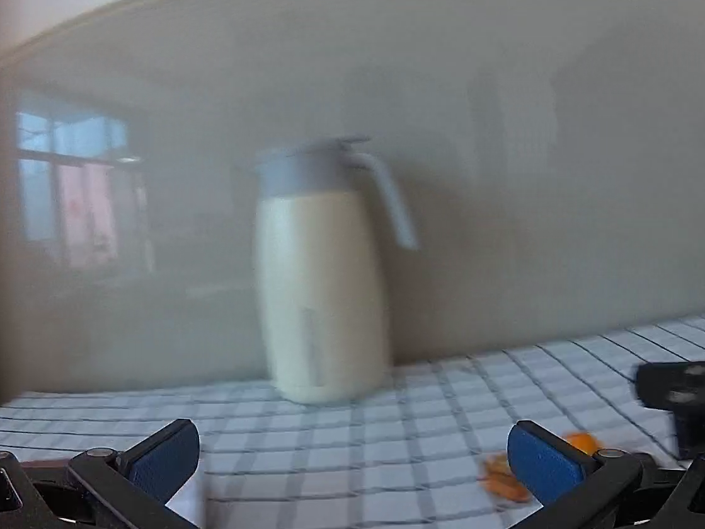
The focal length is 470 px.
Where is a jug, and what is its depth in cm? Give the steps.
Pixel: (324, 279)
Opposite edges: (335, 139), (335, 402)
Apparent span = 402 - 139 = 263 px
Physical span ≈ 27.5 cm
Depth = focal length × physical span / apparent span = 470 × 27.5 / 263 = 49.1 cm
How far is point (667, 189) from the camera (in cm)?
56.2
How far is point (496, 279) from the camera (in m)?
0.59
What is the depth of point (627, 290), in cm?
58.9
